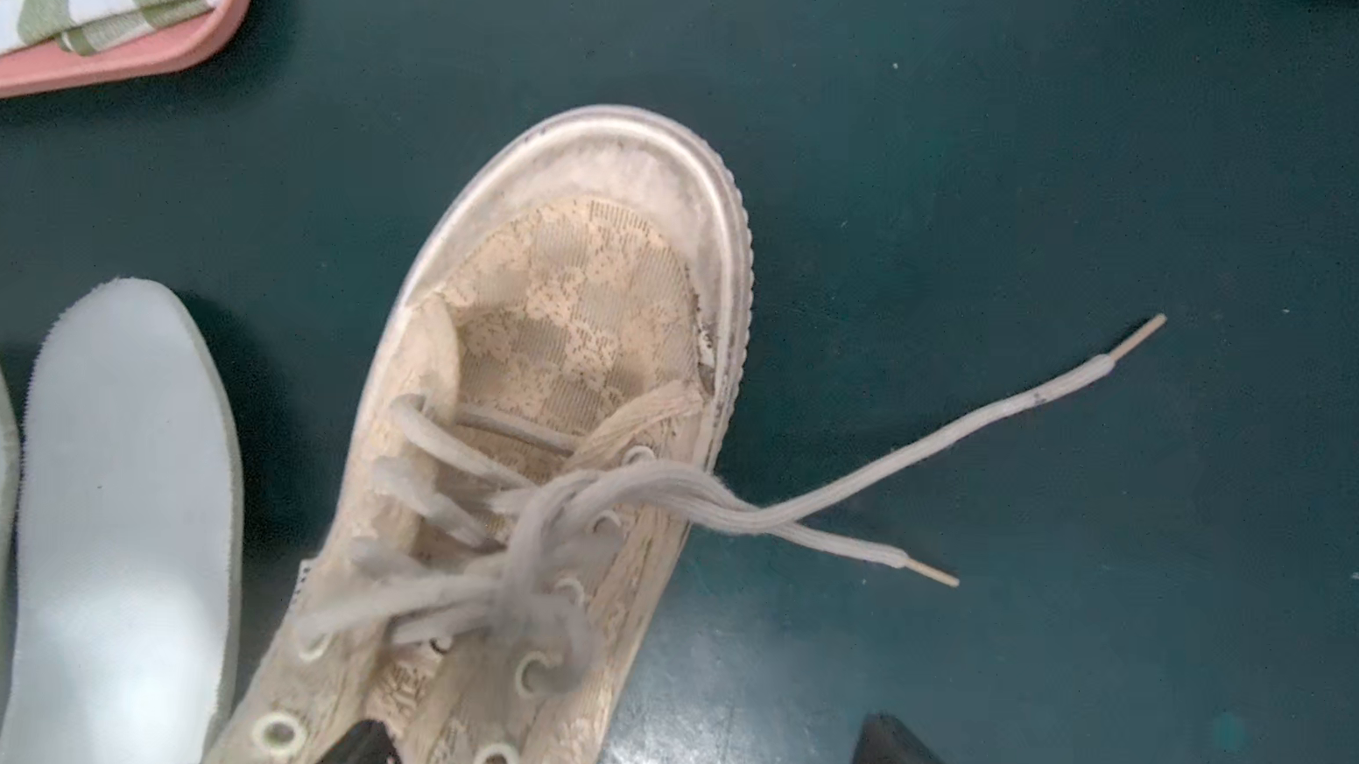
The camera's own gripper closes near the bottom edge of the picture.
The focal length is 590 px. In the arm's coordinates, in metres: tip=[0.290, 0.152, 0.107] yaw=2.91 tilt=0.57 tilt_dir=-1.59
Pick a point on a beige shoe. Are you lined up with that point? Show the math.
Beige shoe: pixel (628, 248)
Where the gripper would land: (635, 667)
Error right in the picture ≈ -0.003 m
Error up in the picture ≈ 0.100 m
Picture right, in the arm's axes = (cos(yaw), sin(yaw)) = (cos(2.91), sin(2.91)) = (-0.973, 0.230)
Picture up, in the arm's axes = (-sin(yaw), cos(yaw)) = (-0.230, -0.973)
Move = error right × picture right + error up × picture up = -0.003 × (-0.973, 0.230) + 0.100 × (-0.230, -0.973) = (-0.020, -0.098) m
Goal = tip + move = (0.290, 0.152) + (-0.020, -0.098) = (0.270, 0.054) m
Length of the move = √((-0.020)² + (-0.098)²) = 0.100 m
Lined up (within 0.02 m)? 0.100 ≥ 0.02, so no
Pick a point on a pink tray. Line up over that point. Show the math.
Pink tray: pixel (32, 70)
Where the gripper would land: (635, 667)
Error right in the picture ≈ -0.224 m
Error up in the picture ≈ 0.182 m
Picture right, in the arm's axes = (cos(yaw), sin(yaw)) = (cos(2.91), sin(2.91)) = (-0.973, 0.230)
Picture up, in the arm's axes = (-sin(yaw), cos(yaw)) = (-0.230, -0.973)
Move = error right × picture right + error up × picture up = -0.224 × (-0.973, 0.230) + 0.182 × (-0.230, -0.973) = (0.176, -0.229) m
Goal = tip + move = (0.290, 0.152) + (0.176, -0.229) = (0.466, -0.077) m
Length of the move = √(0.176² + (-0.229)²) = 0.289 m
Lined up already (within 0.02 m)? 0.289 ≥ 0.02, so no
